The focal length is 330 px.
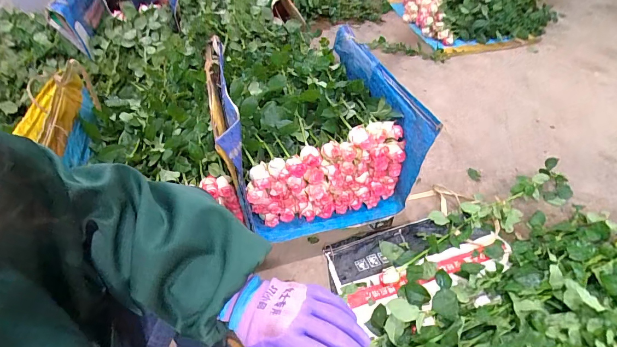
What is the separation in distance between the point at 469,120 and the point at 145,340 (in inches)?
50.22

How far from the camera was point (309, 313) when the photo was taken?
0.330 meters

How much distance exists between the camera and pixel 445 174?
1.087 m

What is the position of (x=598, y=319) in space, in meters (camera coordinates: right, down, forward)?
(0.581, 0.294, 0.664)

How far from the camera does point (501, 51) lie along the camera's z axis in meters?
1.570

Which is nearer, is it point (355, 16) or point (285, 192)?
point (285, 192)

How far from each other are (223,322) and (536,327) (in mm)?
680

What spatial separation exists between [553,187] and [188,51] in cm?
134.2

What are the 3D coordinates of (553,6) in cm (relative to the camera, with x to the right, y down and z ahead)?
(135.0, -91.9, 182.1)

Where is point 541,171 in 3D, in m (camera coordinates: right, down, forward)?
(0.724, -0.006, 1.027)

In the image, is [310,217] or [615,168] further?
[615,168]

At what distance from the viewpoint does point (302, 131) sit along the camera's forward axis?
2.916 ft

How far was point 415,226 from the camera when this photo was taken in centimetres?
94.0

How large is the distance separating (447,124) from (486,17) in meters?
0.785

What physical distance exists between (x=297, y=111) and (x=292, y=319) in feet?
2.485

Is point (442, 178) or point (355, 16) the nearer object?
point (442, 178)

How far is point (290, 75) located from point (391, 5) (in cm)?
113.7

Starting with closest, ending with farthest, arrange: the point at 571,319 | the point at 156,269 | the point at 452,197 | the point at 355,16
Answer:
the point at 156,269
the point at 571,319
the point at 452,197
the point at 355,16

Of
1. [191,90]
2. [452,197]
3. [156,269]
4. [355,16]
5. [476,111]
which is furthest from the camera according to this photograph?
[355,16]

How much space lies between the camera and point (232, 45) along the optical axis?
1422mm

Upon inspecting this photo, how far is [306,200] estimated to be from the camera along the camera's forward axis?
0.820m

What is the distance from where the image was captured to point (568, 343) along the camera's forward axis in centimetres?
65.7

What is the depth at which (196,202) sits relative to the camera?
0.395 meters
